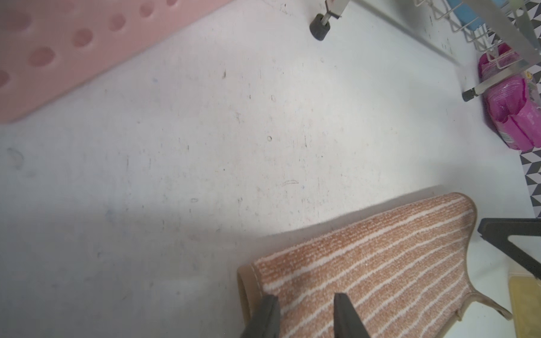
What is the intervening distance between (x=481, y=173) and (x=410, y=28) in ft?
0.827

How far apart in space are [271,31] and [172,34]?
0.264 ft

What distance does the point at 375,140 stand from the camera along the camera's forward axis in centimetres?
20.4

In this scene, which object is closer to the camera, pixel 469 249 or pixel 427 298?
pixel 427 298

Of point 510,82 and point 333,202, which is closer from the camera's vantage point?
point 333,202

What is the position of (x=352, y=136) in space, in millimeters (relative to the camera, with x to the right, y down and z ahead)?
(79, -29, 189)

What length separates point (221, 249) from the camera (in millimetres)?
117

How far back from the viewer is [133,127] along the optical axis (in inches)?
4.38

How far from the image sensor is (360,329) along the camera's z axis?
66 mm

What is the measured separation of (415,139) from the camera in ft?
0.791

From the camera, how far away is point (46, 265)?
0.286 ft

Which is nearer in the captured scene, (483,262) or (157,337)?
(157,337)

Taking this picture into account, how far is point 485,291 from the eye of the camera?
242mm

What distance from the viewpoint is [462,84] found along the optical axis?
363 mm

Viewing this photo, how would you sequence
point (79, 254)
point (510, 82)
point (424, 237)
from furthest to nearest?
1. point (510, 82)
2. point (424, 237)
3. point (79, 254)

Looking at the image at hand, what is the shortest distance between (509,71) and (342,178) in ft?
1.112

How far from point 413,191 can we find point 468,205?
0.071m

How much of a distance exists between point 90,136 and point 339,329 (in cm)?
13.5

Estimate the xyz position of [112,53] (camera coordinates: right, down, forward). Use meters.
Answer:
(-0.072, -0.049, 0.099)

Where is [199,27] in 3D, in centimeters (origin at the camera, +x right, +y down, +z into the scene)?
(-4.7, -8.8, 14.1)

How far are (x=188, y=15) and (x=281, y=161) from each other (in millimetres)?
99

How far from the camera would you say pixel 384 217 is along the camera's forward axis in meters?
0.160

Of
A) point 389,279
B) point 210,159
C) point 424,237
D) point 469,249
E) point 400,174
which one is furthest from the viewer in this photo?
point 469,249
